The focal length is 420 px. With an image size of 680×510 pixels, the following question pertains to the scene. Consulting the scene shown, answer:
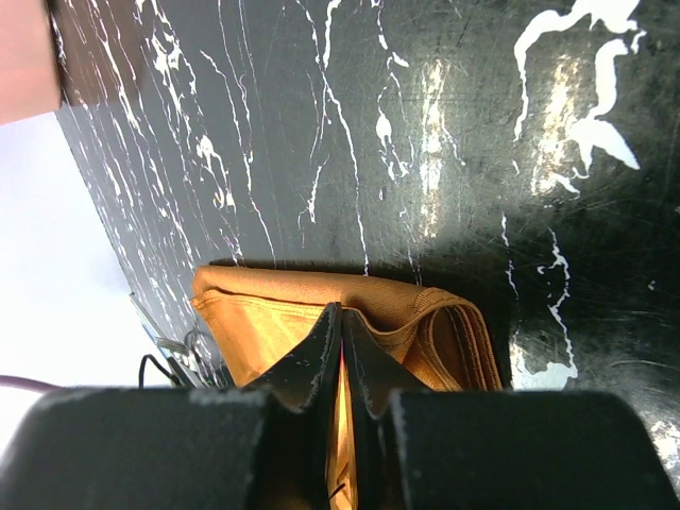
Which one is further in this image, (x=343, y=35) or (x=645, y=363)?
(x=343, y=35)

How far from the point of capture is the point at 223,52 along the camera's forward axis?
168 mm

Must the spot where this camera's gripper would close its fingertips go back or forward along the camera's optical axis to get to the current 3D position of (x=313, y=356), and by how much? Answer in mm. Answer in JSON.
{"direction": "back", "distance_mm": 50}

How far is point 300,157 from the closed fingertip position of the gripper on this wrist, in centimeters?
6.0

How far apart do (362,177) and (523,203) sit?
0.179 feet

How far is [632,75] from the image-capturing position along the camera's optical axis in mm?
70

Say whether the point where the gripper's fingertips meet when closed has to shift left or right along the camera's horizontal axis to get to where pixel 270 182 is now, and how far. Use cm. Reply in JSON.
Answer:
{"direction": "left", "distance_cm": 3.1}

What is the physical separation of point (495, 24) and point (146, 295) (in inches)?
26.43

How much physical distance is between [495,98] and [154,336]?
0.806m

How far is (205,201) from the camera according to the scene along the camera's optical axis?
25.8 centimetres

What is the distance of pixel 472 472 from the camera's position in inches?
1.24

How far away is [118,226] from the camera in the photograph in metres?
0.580

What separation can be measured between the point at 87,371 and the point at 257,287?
0.814 m

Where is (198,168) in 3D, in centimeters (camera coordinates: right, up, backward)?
(-8.6, 5.4, -24.4)

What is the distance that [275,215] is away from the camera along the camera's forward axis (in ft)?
0.634

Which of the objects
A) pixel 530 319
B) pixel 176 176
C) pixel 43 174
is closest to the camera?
pixel 530 319

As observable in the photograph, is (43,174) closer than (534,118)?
No

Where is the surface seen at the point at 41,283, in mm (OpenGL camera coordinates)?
(-532, -41, -723)

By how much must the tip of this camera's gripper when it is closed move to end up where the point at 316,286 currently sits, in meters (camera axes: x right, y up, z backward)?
(-0.010, 0.008, -0.029)

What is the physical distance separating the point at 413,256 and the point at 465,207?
0.093ft

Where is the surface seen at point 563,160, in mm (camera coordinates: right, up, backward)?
(45, 20, -84)

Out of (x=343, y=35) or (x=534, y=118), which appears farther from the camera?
(x=343, y=35)

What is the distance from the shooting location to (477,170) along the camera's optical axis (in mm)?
101

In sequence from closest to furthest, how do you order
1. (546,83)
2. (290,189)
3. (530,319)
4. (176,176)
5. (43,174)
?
(546,83) < (530,319) < (290,189) < (176,176) < (43,174)

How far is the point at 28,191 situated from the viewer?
65.2 centimetres

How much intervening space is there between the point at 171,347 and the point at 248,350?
34.2 cm

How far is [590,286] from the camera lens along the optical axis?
0.091m
